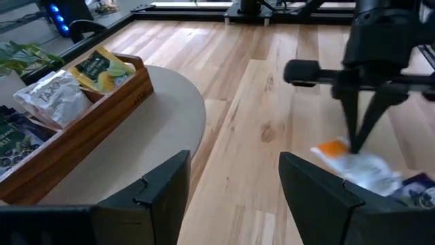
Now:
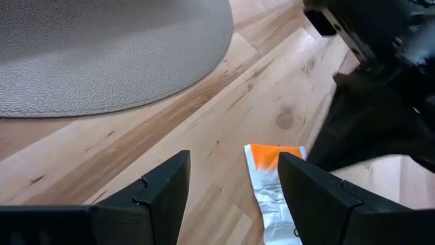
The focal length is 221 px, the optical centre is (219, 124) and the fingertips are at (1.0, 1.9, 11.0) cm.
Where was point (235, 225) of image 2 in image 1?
[264, 223]
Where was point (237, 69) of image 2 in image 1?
[218, 123]
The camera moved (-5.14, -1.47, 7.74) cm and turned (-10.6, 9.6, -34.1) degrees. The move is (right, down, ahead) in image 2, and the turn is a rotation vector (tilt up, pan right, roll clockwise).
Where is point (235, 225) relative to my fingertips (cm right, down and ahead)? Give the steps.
Same point in image 1: (264, 223)
Lens distortion: small
With the camera's turn undone = (264, 223) rotated by (10.6, -9.6, 34.1) degrees = (179, 176)
Disparity in x = 179 − 235 = -56 px
Pixels from centre = 179 − 219 = -40 px
Depth = (focal length × move right − pixels from centre × move ahead) / disparity = (221 × (-5.14) − (-40) × 7.74) / (-56) = (-1135.94 − (-309.6)) / (-56) = -826.34 / (-56) = 14.8 cm
Right of the camera = (x − centre x) × depth / focal length = (235 − 219) × 14.8 / 221 = 1.1 cm
Down from the camera = (y − centre y) × depth / focal length = (225 − 124) × 14.8 / 221 = 6.8 cm
Offset = (right, down, depth) − fingertips = (1.1, 6.8, 14.8) − (1.0, 1.9, 11.0) = (0.1, 4.9, 3.8) cm
Between the fingers? no
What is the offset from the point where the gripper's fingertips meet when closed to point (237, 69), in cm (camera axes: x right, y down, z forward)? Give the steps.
Same point in image 1: (218, 123)
Lens distortion: small
With the camera's turn undone = (218, 123) rotated by (10.6, -9.6, 34.1) degrees = (195, 72)
Disparity in x = 195 − 237 = -42 px
Pixels from centre = 195 − 219 = -24 px
Depth = (focal length × move right − pixels from centre × move ahead) / disparity = (221 × (-5.14) − (-24) × 7.74) / (-42) = (-1135.94 − (-185.76)) / (-42) = -950.18 / (-42) = 22.6 cm
Right of the camera = (x − centre x) × depth / focal length = (237 − 219) × 22.6 / 221 = 1.8 cm
Down from the camera = (y − centre y) × depth / focal length = (69 − 124) × 22.6 / 221 = -5.6 cm
Offset = (right, down, depth) − fingertips = (1.8, -5.6, 22.6) − (1.0, 1.9, 11.0) = (0.8, -7.5, 11.6) cm
Between the fingers? no
